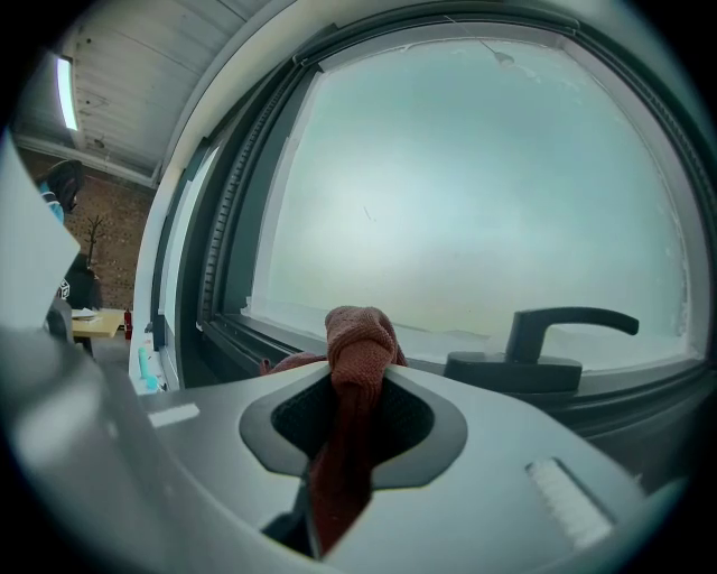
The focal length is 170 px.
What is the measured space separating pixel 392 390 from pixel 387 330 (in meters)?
0.037

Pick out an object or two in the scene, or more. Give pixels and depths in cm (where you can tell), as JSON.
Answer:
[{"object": "handle", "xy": [523, 336]}, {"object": "rail", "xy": [251, 335], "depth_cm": 17.8}]

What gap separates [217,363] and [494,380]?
35.1 centimetres

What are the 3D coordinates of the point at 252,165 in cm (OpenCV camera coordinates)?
(-20.7, -22.7, 25.7)

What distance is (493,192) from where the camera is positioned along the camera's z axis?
0.451 feet

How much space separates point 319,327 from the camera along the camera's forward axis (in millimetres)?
210

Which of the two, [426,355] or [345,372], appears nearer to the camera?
[345,372]

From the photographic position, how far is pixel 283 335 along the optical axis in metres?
0.196

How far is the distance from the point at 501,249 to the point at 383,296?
12.8 centimetres

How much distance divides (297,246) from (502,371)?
27.7cm

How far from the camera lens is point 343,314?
0.106 m

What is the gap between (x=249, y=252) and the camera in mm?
277

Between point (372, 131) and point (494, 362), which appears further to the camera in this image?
point (372, 131)

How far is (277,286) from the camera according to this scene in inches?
10.06

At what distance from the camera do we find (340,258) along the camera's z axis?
20.8cm

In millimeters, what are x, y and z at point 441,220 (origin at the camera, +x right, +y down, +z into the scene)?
(86, -65, 160)

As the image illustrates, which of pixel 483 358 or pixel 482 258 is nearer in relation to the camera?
pixel 483 358

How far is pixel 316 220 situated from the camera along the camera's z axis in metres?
0.234
